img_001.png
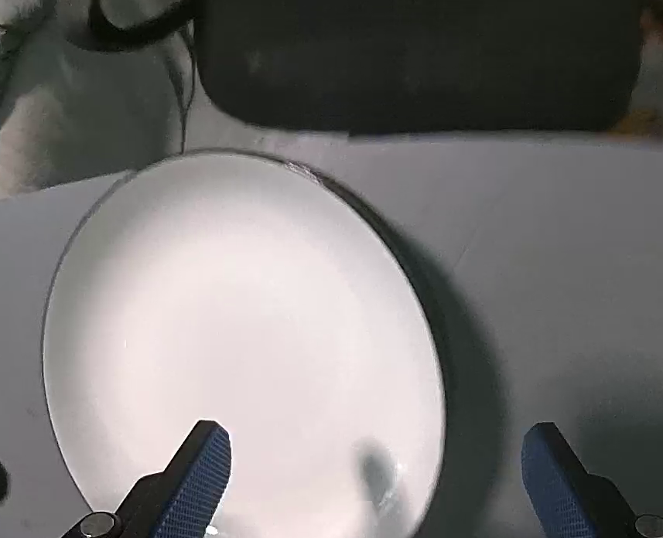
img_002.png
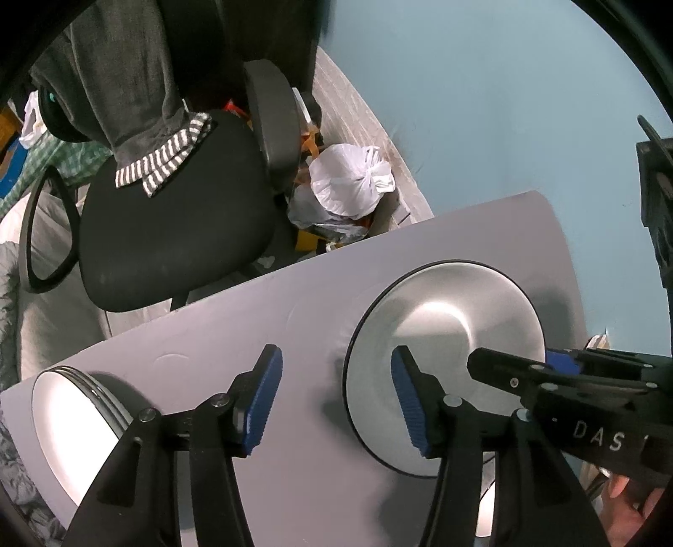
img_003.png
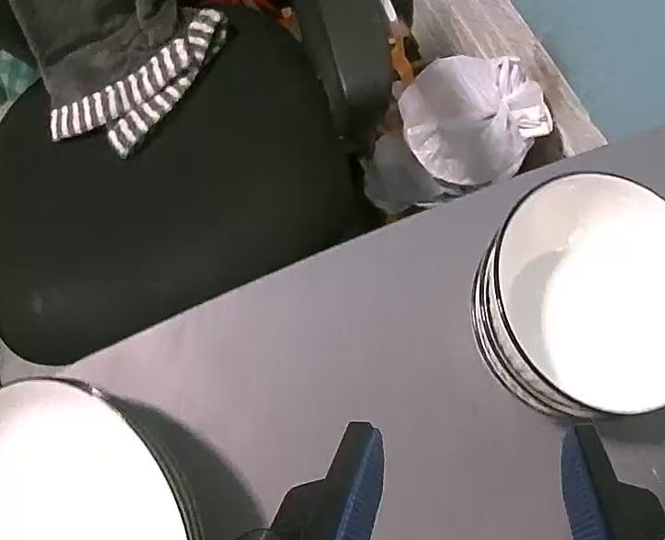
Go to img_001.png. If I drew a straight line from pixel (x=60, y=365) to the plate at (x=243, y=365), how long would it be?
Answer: 9 centimetres
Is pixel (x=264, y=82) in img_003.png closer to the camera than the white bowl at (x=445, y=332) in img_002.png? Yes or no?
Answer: No
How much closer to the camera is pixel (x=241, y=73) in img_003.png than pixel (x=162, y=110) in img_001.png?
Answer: 31 centimetres
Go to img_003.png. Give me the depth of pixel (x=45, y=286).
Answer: 58 centimetres
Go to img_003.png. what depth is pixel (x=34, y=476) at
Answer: 29 centimetres
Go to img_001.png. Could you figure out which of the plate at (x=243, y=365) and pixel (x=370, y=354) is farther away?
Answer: The plate at (x=243, y=365)
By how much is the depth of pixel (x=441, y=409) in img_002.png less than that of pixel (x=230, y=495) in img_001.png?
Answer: 12 centimetres
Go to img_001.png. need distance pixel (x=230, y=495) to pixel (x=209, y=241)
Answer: 11 centimetres
